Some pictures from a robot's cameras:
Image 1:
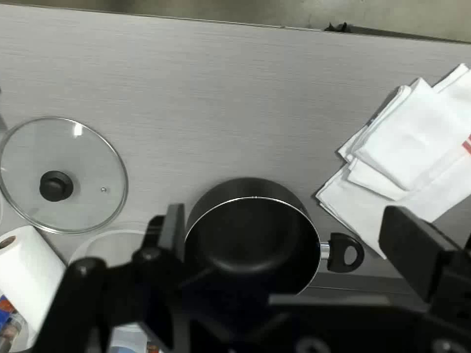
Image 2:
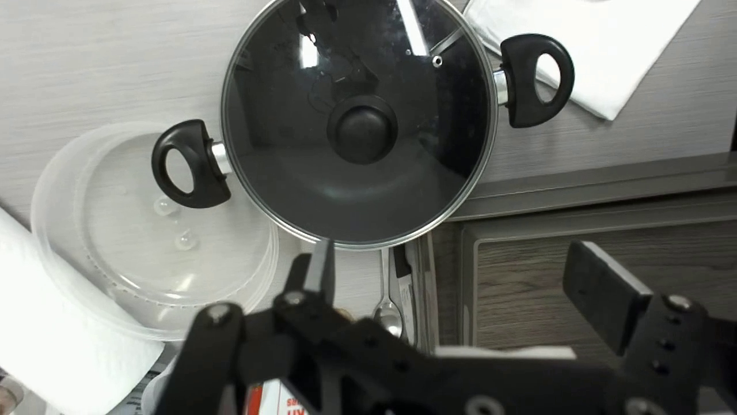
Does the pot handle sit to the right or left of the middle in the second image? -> Left
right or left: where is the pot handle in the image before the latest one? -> Right
